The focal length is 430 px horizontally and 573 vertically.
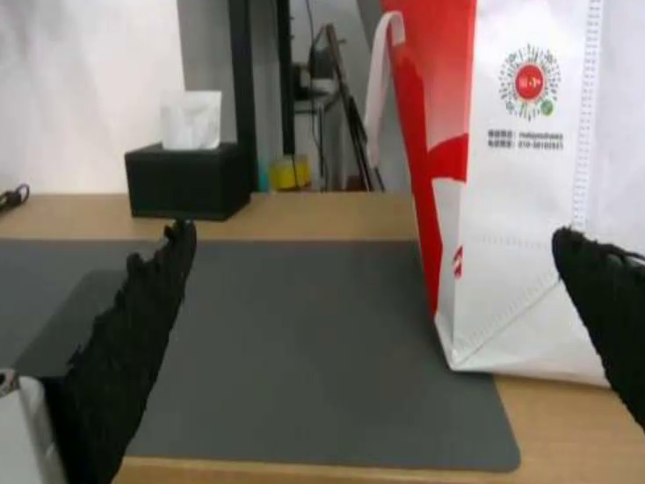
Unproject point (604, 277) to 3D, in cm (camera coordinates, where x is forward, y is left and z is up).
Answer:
(10.2, -6.9, -0.7)

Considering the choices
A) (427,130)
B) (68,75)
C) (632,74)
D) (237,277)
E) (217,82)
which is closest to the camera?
(632,74)

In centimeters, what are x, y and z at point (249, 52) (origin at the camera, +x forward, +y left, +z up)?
(102.1, 17.5, 33.9)

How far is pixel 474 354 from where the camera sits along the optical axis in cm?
38.5

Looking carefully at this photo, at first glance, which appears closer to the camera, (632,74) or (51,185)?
(632,74)

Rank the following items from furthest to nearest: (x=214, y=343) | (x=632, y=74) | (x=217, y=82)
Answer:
(x=217, y=82)
(x=214, y=343)
(x=632, y=74)

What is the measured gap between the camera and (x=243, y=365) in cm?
43.4

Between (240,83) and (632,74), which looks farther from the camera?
(240,83)

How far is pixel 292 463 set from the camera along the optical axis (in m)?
0.335

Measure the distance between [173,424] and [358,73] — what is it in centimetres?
295.3

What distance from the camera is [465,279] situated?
37.5 cm

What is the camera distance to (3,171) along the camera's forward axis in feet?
3.419

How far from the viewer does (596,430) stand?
342mm

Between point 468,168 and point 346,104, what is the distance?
2.527m

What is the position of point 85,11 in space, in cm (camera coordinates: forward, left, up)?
(93.1, 50.9, 37.2)

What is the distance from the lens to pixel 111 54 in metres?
0.946

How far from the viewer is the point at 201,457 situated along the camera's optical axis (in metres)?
0.345

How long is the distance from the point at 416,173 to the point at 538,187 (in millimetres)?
111

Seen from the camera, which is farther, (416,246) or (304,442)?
(416,246)

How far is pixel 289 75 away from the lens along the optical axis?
1.550 m

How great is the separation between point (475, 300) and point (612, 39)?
0.615ft

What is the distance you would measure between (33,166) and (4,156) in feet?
0.237

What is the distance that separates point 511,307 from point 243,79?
2.682ft
